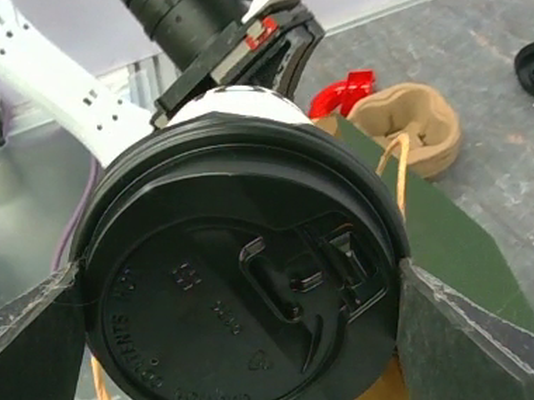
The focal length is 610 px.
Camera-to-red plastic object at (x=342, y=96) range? 747 mm.
